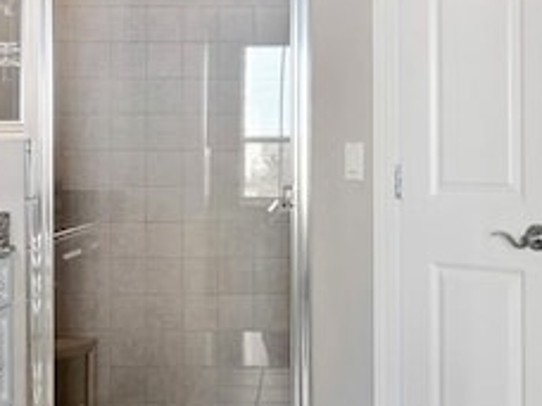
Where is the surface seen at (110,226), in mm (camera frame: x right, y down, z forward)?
(-559, 81, 2988)

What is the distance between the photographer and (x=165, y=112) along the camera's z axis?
2.98 meters

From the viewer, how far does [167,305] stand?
3.11 m

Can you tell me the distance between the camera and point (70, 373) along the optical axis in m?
2.96

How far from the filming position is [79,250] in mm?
2926

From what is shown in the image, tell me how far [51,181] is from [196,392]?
936 mm

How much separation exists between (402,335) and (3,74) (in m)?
1.52

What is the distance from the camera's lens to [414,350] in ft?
8.28

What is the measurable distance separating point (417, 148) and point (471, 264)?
0.36m

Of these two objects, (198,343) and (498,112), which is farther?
(198,343)

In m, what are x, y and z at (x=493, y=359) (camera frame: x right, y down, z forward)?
(0.60, 0.42, 2.36)

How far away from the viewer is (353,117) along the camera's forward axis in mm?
2631

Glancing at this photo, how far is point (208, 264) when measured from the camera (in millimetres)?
3063

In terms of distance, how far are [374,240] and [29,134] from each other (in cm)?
116

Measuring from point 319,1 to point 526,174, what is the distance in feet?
2.88

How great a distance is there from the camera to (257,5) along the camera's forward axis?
2.90 meters

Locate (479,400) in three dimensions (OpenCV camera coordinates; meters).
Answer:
(0.57, 0.54, 2.39)

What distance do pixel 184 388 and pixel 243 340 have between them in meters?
0.29

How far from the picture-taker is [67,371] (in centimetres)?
295

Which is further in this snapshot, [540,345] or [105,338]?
[105,338]

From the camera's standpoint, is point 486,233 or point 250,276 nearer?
point 486,233
